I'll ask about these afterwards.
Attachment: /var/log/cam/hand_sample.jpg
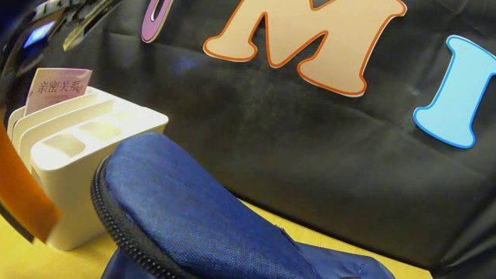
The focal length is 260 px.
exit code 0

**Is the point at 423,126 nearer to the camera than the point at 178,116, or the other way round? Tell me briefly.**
It's the point at 423,126.

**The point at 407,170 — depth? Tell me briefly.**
I'd estimate 0.449 m.

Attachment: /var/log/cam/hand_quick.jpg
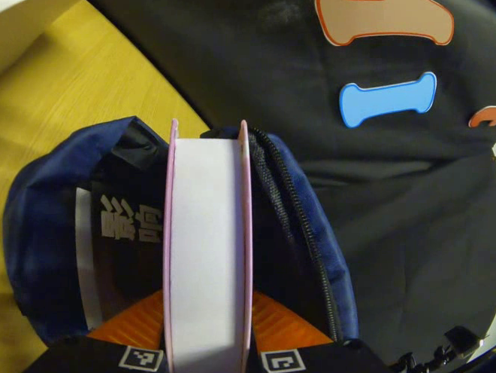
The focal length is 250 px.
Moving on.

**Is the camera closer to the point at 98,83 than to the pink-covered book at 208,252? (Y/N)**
N

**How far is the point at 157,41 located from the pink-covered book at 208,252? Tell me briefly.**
0.400 m

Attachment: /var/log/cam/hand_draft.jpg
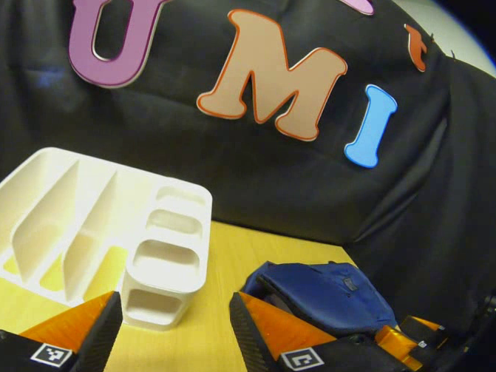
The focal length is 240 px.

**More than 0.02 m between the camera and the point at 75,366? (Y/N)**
Y

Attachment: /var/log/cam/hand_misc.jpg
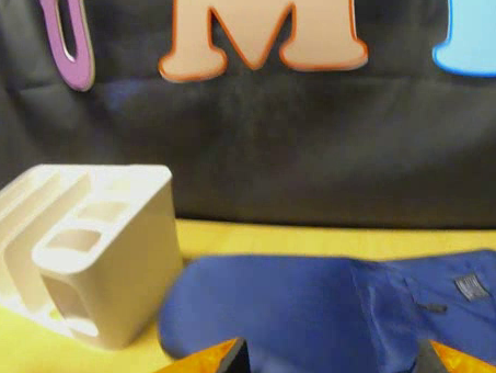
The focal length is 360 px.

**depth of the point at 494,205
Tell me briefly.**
Roughly 0.563 m.

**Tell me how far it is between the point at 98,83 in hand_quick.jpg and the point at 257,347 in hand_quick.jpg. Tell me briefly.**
They're about 0.353 m apart.

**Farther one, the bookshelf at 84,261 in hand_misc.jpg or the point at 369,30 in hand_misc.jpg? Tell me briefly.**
Probably the point at 369,30 in hand_misc.jpg.

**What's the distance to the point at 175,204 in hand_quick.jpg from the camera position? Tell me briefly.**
The camera is 0.105 m from the point at 175,204 in hand_quick.jpg.

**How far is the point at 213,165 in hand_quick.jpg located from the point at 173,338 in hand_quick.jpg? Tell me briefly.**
I get 0.095 m.

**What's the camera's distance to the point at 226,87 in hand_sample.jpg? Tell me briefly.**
About 0.558 m.

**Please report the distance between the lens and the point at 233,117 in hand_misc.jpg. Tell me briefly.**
That's 0.623 m.

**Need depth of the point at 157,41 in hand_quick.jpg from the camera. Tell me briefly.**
The depth is 0.315 m.

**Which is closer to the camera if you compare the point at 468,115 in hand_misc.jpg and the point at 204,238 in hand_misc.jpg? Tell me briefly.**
The point at 468,115 in hand_misc.jpg is nearer the lens.

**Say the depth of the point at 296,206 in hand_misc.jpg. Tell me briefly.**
Roughly 0.664 m.

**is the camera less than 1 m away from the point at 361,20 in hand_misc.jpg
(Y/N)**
Y

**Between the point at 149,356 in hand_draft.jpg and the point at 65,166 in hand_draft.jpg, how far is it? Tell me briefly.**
Straight line: 0.388 m.

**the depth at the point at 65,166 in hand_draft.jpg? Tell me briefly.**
It's 0.327 m away.

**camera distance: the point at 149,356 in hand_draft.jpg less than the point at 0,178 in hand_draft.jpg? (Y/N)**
Y

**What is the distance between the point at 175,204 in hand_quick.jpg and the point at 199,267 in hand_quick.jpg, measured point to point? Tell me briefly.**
Looks like 0.034 m.

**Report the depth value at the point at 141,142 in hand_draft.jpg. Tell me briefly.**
Estimated at 0.469 m.

